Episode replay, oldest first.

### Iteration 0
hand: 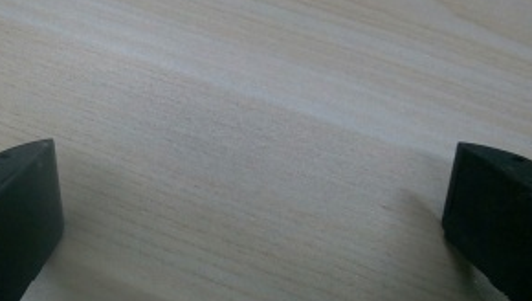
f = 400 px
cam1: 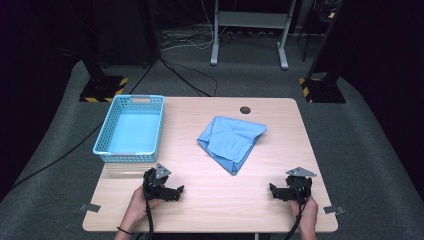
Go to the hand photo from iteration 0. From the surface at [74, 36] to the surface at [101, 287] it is 8.1cm.
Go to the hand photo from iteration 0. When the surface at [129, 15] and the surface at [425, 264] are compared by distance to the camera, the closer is the surface at [425, 264].

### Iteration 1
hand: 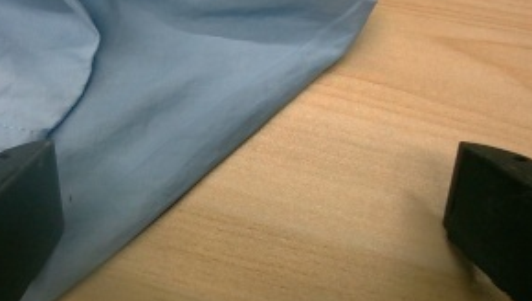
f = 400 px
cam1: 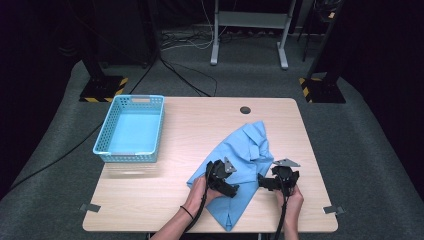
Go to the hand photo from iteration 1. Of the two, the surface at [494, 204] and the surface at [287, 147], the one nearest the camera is the surface at [494, 204].
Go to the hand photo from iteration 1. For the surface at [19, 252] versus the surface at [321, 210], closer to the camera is the surface at [19, 252].
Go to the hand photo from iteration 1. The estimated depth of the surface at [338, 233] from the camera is 14.2cm.
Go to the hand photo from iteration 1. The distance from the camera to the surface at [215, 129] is 13.7cm.
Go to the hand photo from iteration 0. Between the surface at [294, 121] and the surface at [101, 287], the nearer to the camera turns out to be the surface at [101, 287].
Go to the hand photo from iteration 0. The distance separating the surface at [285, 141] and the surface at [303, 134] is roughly 0.6cm.
